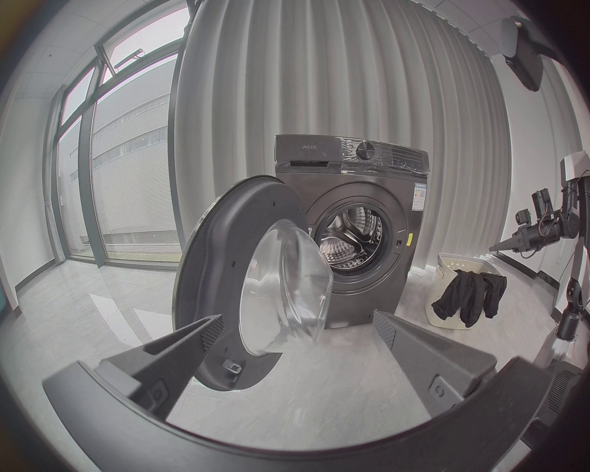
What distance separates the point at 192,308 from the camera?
14.3 centimetres

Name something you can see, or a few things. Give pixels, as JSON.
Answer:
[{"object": "window", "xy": [128, 154]}]

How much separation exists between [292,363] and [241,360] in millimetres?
497

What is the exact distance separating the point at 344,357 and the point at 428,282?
97.6 centimetres

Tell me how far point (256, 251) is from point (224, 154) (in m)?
0.879

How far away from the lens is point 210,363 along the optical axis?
0.146 m

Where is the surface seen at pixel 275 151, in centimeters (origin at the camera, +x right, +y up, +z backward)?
(-5.8, 26.4, -46.0)

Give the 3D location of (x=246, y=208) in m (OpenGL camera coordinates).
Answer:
(-0.061, 0.035, -0.198)

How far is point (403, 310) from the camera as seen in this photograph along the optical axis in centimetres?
79.3

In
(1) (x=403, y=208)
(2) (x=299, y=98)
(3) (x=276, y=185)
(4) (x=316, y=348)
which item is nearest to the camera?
(3) (x=276, y=185)

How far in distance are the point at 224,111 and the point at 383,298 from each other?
52.45 inches

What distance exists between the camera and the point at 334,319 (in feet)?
2.293

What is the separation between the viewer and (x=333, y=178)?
496mm

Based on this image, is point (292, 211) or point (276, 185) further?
point (292, 211)

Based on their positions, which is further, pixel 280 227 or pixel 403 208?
pixel 403 208

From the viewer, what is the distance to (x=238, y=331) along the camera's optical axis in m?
0.204

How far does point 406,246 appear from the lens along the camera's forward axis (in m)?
0.588

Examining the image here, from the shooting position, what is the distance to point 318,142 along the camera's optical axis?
1.510 ft
